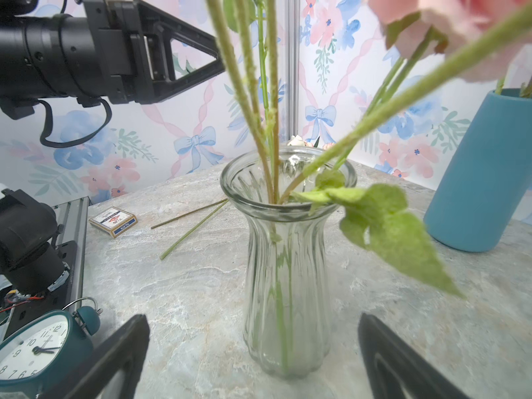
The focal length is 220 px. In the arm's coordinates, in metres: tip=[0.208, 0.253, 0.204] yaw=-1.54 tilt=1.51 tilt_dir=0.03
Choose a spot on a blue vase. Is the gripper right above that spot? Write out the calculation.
Blue vase: pixel (502, 148)
Spot straight below the gripper: below the picture
Gap right in the picture ≈ 0.320 m
Gap up in the picture ≈ 0.216 m
Picture right, in the arm's axes = (cos(yaw), sin(yaw)) = (cos(-1.54), sin(-1.54)) = (0.031, -1.000)
Picture up, in the arm's axes = (-sin(yaw), cos(yaw)) = (1.000, 0.031)
Move = gap right · picture right + gap up · picture up = 0.320 · (0.031, -1.000) + 0.216 · (1.000, 0.031) = (0.226, -0.313) m
Goal = tip + move = (0.208, 0.253) + (0.226, -0.313) = (0.434, -0.060) m
Length of the move = √(0.226² + (-0.313)²) = 0.386 m
Lined up (within 0.02 m)? 0.386 ≥ 0.02, so no
